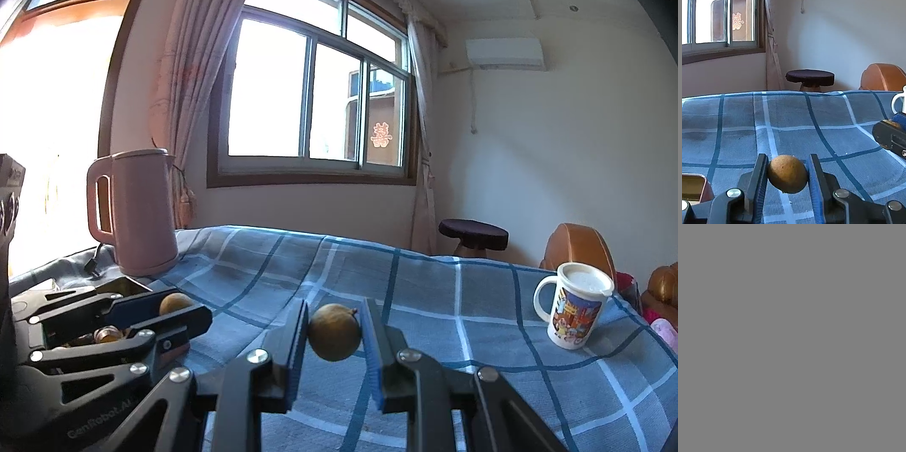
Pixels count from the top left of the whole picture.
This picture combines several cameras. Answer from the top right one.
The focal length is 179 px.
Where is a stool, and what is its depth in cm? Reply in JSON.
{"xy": [810, 78], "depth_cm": 206.1}
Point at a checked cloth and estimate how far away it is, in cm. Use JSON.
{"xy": [755, 122], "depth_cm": 37.3}
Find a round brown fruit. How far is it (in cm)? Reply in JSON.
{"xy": [787, 177], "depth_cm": 9.9}
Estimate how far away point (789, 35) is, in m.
2.47
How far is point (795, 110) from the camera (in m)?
0.41
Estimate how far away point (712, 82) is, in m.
1.50
